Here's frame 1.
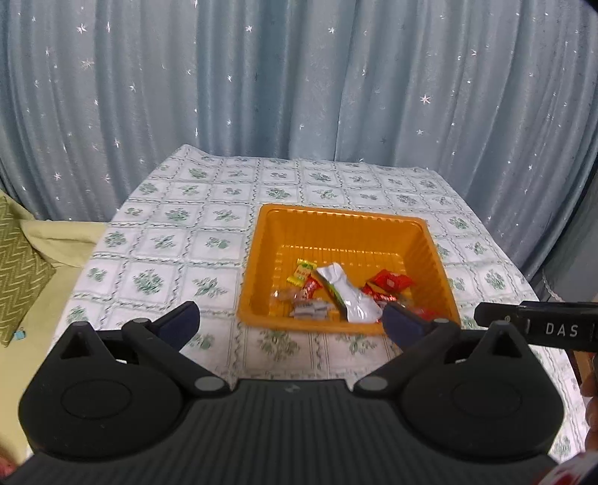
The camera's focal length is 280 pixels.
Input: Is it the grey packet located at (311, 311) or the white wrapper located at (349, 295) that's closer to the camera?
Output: the grey packet
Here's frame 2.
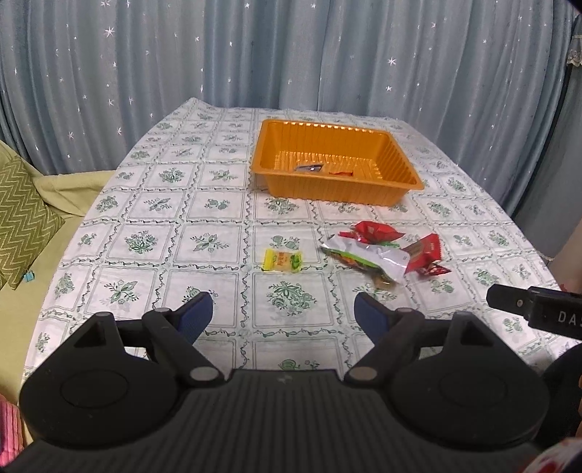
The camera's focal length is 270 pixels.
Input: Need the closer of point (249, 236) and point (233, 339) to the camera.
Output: point (233, 339)
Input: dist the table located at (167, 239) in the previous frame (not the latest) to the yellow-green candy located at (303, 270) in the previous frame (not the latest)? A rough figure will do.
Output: 24cm
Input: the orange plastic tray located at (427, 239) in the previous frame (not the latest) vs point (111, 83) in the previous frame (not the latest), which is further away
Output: point (111, 83) in the previous frame (not the latest)
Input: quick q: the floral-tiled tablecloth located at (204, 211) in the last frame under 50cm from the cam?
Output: yes
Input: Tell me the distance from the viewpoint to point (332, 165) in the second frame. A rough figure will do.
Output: 53cm
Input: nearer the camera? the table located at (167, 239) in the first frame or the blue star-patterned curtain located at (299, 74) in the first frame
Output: the table
